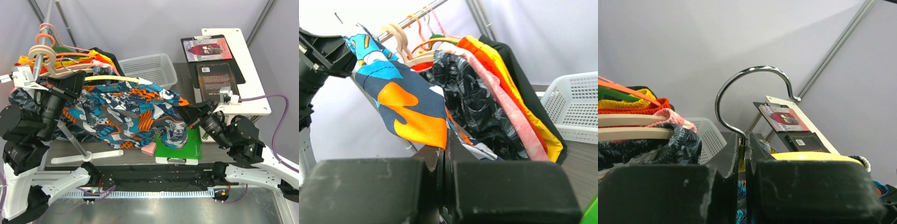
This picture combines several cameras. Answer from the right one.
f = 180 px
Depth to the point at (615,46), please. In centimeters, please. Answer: Somewhere near 57.5 centimeters.
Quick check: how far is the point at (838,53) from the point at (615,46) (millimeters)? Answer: The distance is about 968 millimeters.
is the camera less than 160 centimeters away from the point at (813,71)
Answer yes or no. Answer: Yes
